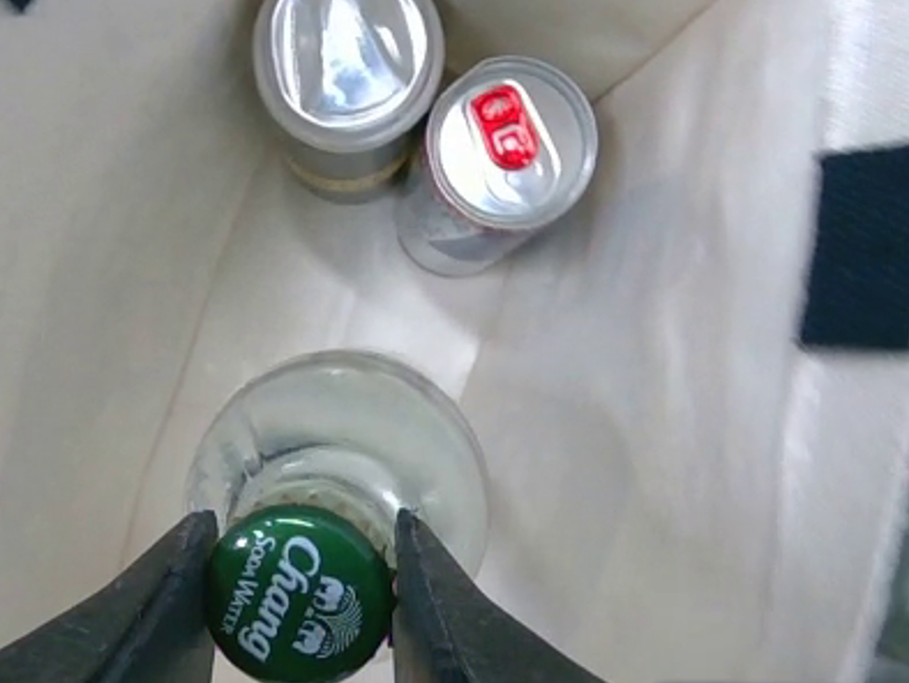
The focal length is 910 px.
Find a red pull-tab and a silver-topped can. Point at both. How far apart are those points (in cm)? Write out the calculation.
Red pull-tab: at (499, 114), depth ~ 27.2 cm
Silver-topped can: at (347, 40), depth ~ 25.6 cm
Difference in the image plane ~ 4.8 cm
Depth difference = 27.2 - 25.6 = 1.6 cm
Distance = sqrt(difference in the image plane**2 + depth difference**2) = sqrt(4.8**2 + 1.6**2) = 5.1 cm
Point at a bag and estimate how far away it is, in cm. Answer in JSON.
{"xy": [58, 241], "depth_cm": 24.3}
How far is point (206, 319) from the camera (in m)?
0.405
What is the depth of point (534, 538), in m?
0.303
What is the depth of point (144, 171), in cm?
27.6
